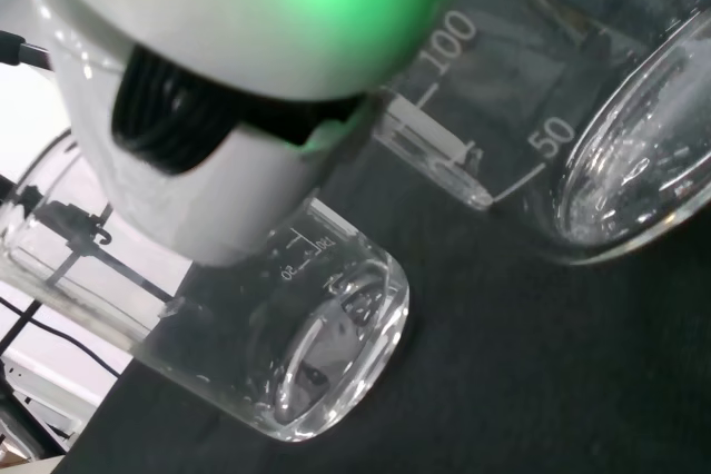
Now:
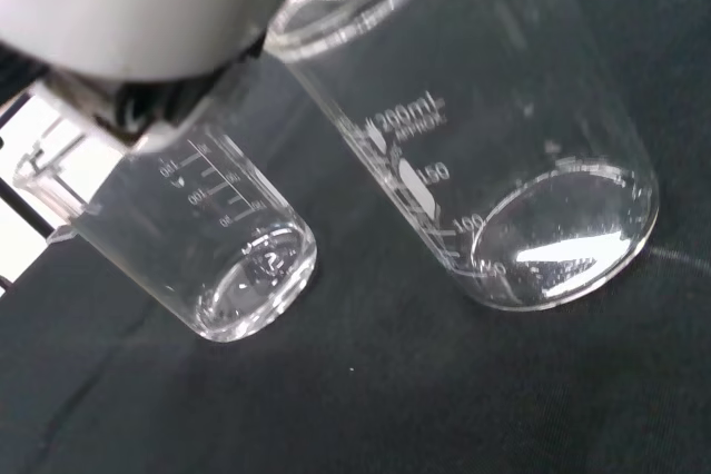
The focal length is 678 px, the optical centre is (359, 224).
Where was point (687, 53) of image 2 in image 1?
out of view
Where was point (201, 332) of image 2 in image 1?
[274, 432]
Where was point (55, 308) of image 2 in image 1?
[144, 413]
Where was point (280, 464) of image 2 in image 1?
out of view
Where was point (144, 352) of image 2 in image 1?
[219, 462]
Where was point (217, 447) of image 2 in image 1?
out of view
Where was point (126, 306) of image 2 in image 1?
[206, 401]
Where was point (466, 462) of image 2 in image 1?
out of view
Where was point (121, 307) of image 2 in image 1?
[201, 403]
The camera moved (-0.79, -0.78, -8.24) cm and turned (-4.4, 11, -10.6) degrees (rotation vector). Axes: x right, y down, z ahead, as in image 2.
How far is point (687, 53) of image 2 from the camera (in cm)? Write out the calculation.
Match in image 1: out of view, so can't triangulate
Depth ≈ 23.0 cm
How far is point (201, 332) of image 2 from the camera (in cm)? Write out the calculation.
Match in image 1: (274, 432)
Lens distortion: small
Corrected for the turn = (274, 432) rotated by (4.4, -11, 10.6) degrees = (107, 353)
Shift in x = 107 − 201 = -94 px
Pixels from centre = 107 − 359 = -252 px
Depth = (focal length × move right − pixels from centre × move ahead) / shift = (678 × (-0.79) − (-252) × (-8.24)) / (-94) = (-535.62 − 2076.48) / (-94) = -2612.1 / (-94) = 27.8 cm
